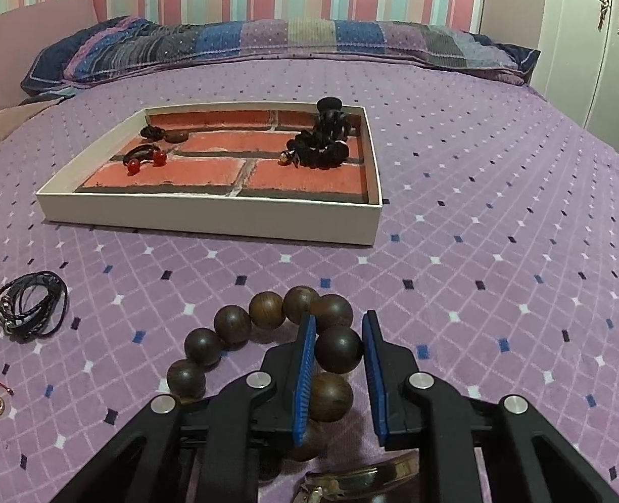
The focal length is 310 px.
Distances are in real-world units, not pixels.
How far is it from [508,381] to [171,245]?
238 millimetres

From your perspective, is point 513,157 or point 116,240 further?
point 513,157

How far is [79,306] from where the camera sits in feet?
0.56

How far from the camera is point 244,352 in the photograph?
156 millimetres

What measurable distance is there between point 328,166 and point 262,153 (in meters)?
0.08

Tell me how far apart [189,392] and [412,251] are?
17.2 cm

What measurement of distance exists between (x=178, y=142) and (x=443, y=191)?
323 mm

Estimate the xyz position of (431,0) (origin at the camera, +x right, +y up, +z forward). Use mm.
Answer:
(612, 1328, 1159)

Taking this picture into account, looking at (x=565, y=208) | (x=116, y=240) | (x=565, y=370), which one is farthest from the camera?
(x=565, y=208)

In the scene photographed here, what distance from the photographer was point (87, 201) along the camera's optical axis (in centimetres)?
22.0

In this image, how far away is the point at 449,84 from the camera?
26.89 inches

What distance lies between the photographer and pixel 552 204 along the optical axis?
0.887 feet

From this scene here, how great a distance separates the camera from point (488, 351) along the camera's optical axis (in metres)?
0.15

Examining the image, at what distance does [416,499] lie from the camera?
9.7 cm

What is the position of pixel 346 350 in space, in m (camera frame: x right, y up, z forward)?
(0.013, -0.036, 0.108)

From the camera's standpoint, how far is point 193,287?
7.41 inches

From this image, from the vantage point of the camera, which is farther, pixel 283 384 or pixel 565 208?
pixel 565 208

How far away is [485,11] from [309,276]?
6.003 ft

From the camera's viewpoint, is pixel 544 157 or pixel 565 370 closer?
pixel 565 370

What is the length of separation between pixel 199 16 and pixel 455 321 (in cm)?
186.2

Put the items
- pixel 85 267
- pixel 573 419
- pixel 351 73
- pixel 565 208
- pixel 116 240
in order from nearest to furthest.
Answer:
pixel 573 419
pixel 85 267
pixel 116 240
pixel 565 208
pixel 351 73

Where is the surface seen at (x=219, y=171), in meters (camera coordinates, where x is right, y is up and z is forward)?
(-0.093, 0.081, 0.303)

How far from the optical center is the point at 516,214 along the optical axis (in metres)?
0.25
